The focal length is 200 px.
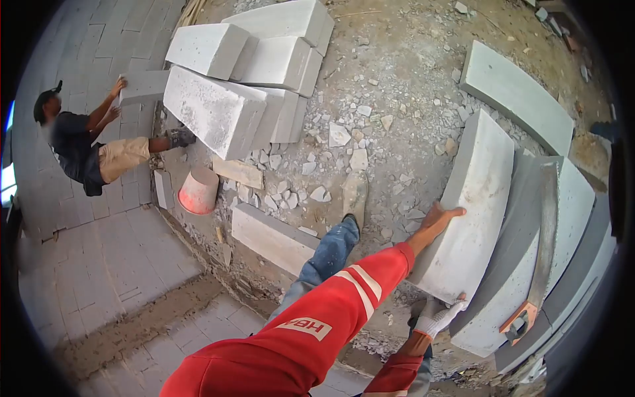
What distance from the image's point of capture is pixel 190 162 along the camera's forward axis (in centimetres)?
136.2

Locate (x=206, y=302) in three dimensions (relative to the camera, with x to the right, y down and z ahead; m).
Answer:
(-0.736, 0.771, 1.095)

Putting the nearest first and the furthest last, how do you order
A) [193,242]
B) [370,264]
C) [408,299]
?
1. [370,264]
2. [408,299]
3. [193,242]

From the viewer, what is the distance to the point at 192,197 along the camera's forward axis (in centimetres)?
106.2

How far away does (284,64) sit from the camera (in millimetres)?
610

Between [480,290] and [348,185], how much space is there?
62.1cm

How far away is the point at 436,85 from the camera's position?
2.002ft

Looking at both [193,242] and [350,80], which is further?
[193,242]

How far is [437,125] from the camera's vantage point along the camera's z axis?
2.157 ft

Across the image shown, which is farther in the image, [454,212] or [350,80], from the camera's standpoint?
[350,80]

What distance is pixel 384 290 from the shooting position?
32.7 cm

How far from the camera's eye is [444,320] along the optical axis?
1.103 ft

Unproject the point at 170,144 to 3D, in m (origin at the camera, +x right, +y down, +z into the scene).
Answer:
(-0.948, -0.299, 1.073)

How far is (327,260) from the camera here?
606mm

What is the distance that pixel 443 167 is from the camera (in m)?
0.677

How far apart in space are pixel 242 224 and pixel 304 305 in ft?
2.886

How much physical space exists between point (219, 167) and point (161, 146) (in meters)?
0.435

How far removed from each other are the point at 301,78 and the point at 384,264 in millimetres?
689

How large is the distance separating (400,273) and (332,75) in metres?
0.792

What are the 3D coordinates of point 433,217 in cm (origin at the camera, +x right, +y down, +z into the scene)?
(28.6, 6.4, 42.1)

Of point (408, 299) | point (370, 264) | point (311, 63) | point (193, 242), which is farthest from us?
point (193, 242)

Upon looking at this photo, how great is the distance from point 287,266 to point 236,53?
37.21 inches

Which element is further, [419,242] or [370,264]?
[419,242]
